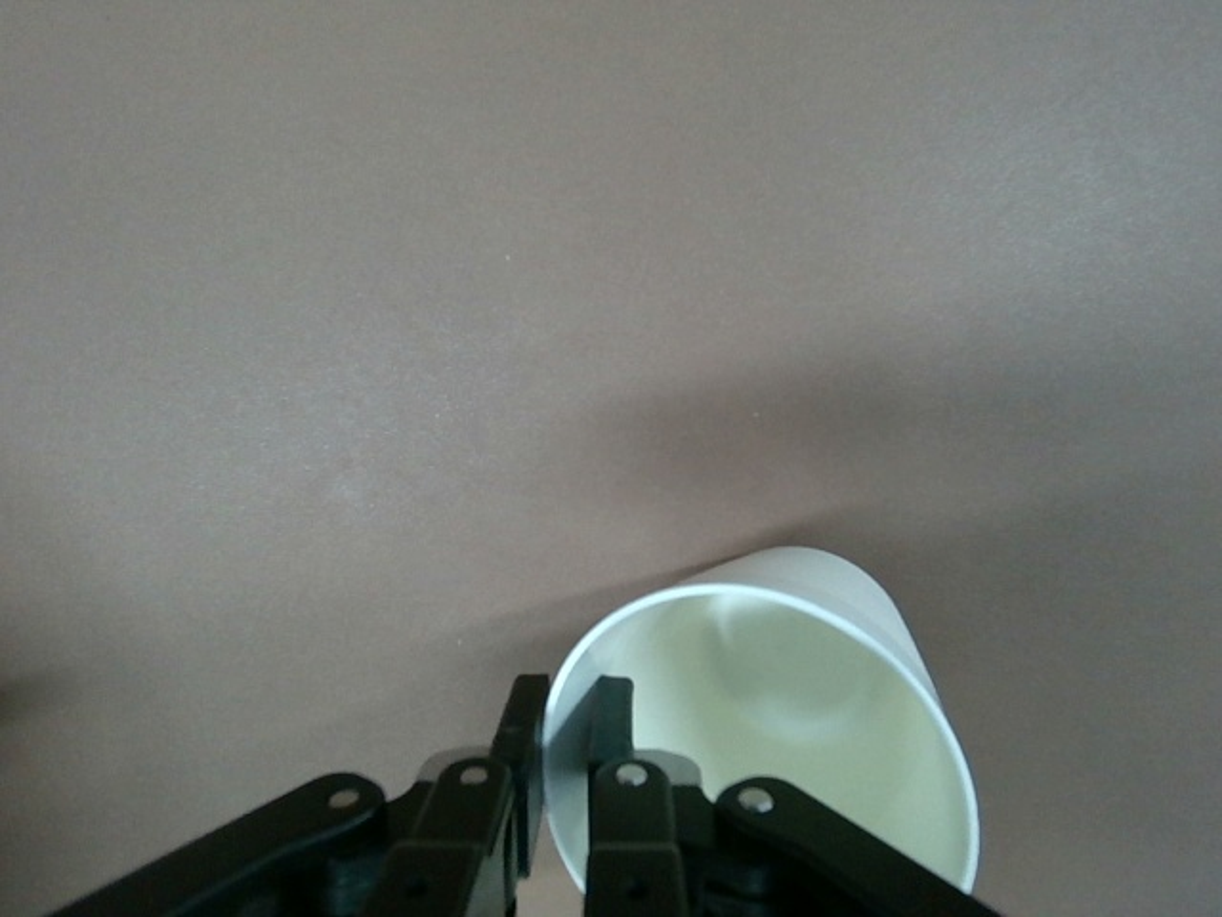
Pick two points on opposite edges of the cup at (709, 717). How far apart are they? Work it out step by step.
True size ≈ 7.5 cm
Opposite edges: (545, 717), (946, 719)
Size in the image = √((946 − 545)² + (719 − 717)²) = 401 px
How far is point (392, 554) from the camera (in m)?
0.214
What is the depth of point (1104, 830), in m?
0.211
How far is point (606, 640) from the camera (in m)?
0.159
